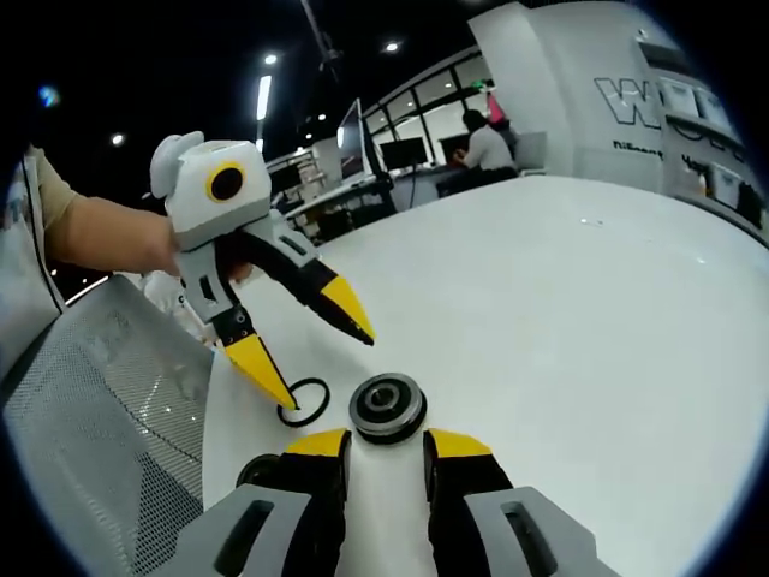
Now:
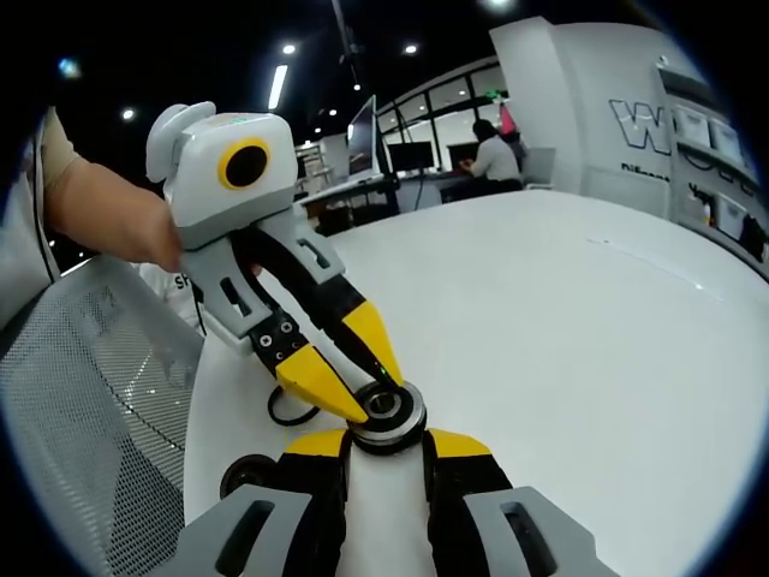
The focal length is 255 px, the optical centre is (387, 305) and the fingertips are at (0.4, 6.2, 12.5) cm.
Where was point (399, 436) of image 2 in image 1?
[398, 426]
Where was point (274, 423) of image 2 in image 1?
[284, 426]
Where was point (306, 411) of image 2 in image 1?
[313, 411]
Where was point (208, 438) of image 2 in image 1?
[224, 444]
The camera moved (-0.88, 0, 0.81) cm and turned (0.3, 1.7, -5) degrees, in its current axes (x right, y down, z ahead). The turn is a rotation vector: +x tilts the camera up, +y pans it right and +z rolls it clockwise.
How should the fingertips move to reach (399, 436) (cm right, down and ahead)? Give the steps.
Same point in image 1: (398, 426)
Lens distortion: small
Without the rotation = (398, 426) rotated by (-0.3, -1.7, 5) degrees = (380, 428)
Parallax in x = 380 − 399 = -19 px
Pixels from centre = 380 − 387 = -7 px
Depth = (focal length × move right − pixels from centre × move ahead) / parallax = (255 × (-0.88) − (-7) × 0.81) / (-19) = (-224.4 − (-5.67)) / (-19) = -218.73 / (-19) = 11.5 cm
Right of the camera ≈ 0.6 cm
Down from the camera ≈ 6.5 cm
From the fingertips = (right, down, depth) − fingertips = (0.6, 6.5, 11.5) − (0.4, 6.2, 12.5) = (0.2, 0.3, -1.0) cm
Between the fingers? yes
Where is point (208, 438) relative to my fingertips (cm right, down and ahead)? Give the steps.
Same point in image 1: (224, 444)
Lens distortion: too large to triangulate
Depth ≈ 13.4 cm
Right of the camera ≈ -13.1 cm
Down from the camera ≈ 9.7 cm
From the fingertips = (right, down, depth) − fingertips = (-13.1, 9.7, 13.4) − (0.4, 6.2, 12.5) = (-13.5, 3.5, 0.9) cm
Between the fingers? no
